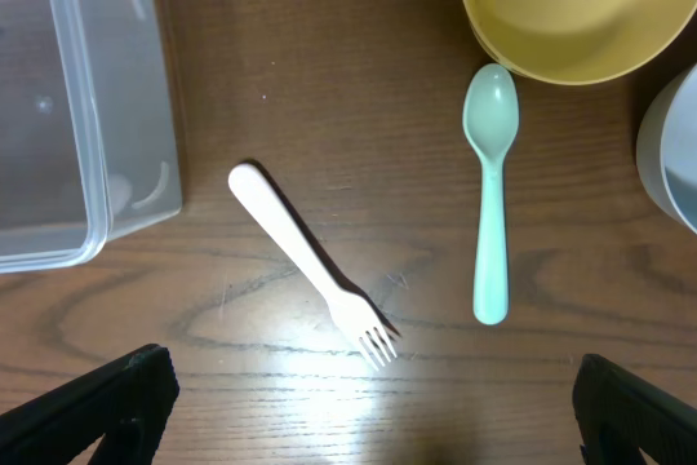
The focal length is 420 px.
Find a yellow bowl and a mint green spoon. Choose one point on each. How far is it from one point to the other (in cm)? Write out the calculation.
Yellow bowl: pixel (573, 43), depth ≈ 24.5 cm
Mint green spoon: pixel (491, 105), depth ≈ 24.9 cm
Gap across the image ≈ 6.0 cm
Depth gap = 24.9 − 24.5 = 0.4 cm
Straight-line distance = √(gap across the image² + depth gap²) = √(6.0² + 0.4²) = 6.0 cm
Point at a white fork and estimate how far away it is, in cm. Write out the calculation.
Pixel: (355, 318)
Edges: (232, 169), (390, 360)
Size in the image = √((390 − 232)² + (360 − 169)²) = 248 px
Physical size ≈ 16.5 cm
Depth = focal length × physical size / size in the image = 420 × 16.5 / 248 = 27.9 cm
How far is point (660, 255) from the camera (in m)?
0.265
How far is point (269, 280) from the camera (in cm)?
28.3
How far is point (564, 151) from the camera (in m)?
0.259
